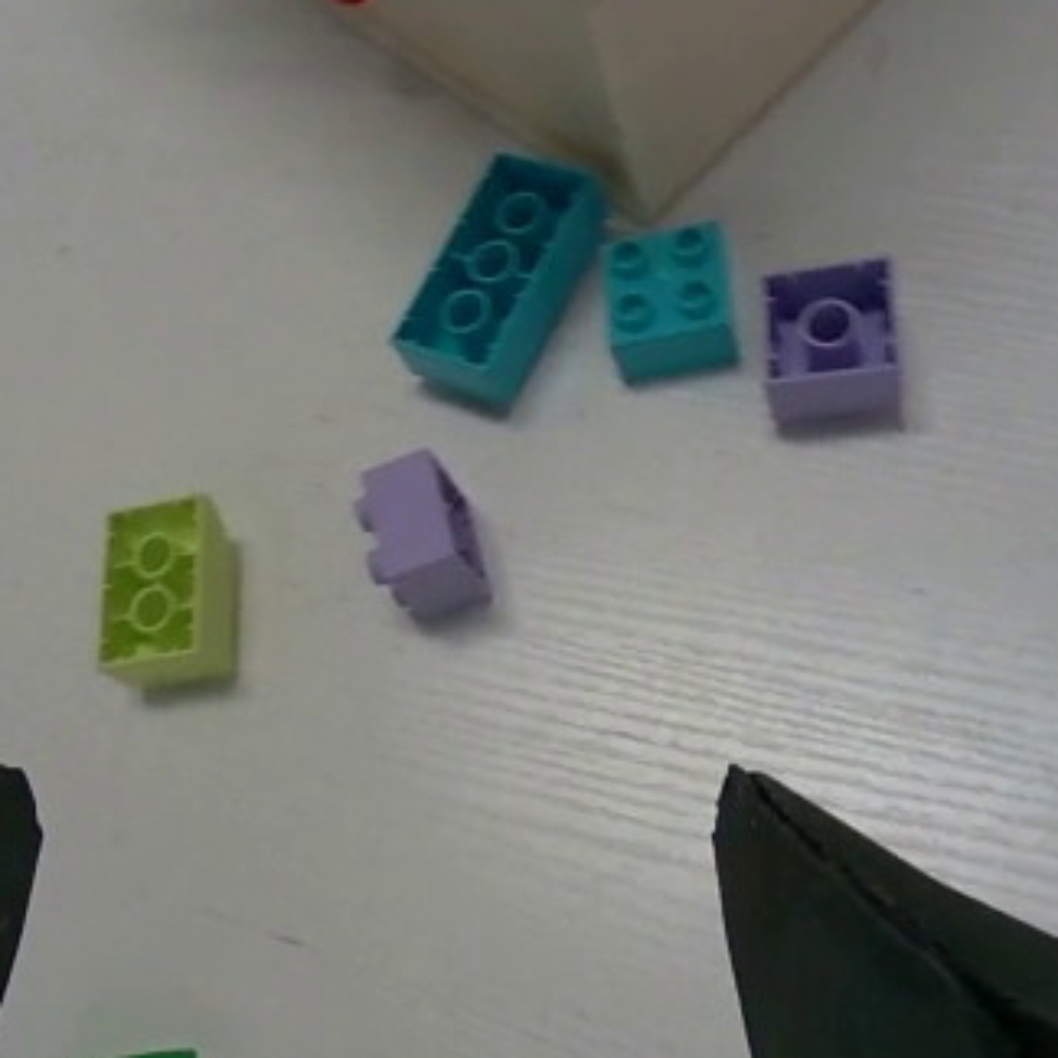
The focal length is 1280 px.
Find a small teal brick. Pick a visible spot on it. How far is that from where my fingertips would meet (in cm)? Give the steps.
Where the fingertips would meet: pixel (374, 799), depth ≈ 14.9 cm
Small teal brick: pixel (488, 308), depth ≈ 34.2 cm
Forward = object depth − fingertip depth = 34.2 − 14.9 = 19.3 cm
Right of the fingertips ≈ 2.2 cm
Down from the fingertips ≈ -11.0 cm
Total distance = √(forward² + right² + down²) = √(19.3² + 2.2² + (-11.0)²) = 22.3 cm
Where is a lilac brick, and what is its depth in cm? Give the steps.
Position in the image: (422, 556)
Edges: (395, 457), (440, 614)
Size in the image = √((440 − 395)² + (614 − 457)²) = 163 px
Physical size ≈ 4.2 cm
Distance = focal length × physical size / size in the image = 1280 × 4.2 / 163 = 33.0 cm
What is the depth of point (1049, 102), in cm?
32.9
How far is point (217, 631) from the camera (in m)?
0.351
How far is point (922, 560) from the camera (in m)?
0.303
